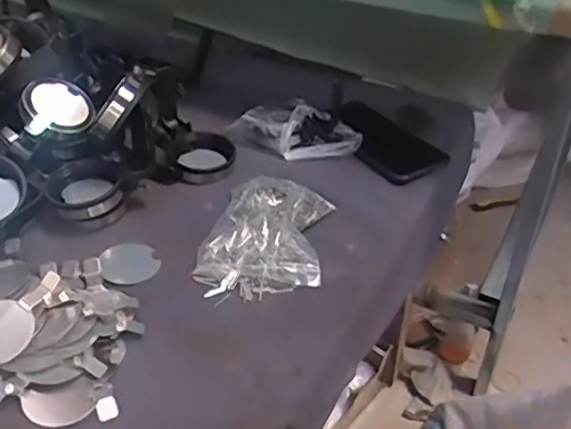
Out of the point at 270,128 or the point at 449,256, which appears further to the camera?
the point at 449,256

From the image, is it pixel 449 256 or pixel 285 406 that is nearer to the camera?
pixel 285 406

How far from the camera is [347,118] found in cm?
71.6

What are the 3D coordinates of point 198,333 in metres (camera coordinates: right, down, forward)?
(-0.070, 0.096, 0.504)

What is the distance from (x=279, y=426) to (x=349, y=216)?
0.246m

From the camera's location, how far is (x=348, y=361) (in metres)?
0.519

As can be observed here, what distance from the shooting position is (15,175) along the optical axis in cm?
57.5

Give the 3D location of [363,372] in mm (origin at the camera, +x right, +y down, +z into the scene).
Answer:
(118, 240, 970)

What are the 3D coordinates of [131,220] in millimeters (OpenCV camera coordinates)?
(-150, 6, 610)

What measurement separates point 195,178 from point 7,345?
0.891ft

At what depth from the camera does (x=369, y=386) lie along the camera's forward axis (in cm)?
97.5

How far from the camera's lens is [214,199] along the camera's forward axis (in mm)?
638

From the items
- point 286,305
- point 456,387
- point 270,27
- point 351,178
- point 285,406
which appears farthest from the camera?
point 456,387

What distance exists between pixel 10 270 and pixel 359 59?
19.21 inches

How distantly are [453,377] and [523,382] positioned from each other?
121mm

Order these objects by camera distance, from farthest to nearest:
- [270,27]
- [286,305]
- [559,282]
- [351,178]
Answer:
[559,282]
[270,27]
[351,178]
[286,305]

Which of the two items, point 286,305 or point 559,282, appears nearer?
point 286,305

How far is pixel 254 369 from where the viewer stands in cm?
47.4

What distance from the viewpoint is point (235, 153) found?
68.9 centimetres

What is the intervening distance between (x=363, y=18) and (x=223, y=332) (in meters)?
0.370

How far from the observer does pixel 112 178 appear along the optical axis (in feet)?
1.970

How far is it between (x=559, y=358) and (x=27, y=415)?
0.970 m

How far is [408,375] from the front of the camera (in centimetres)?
104.9
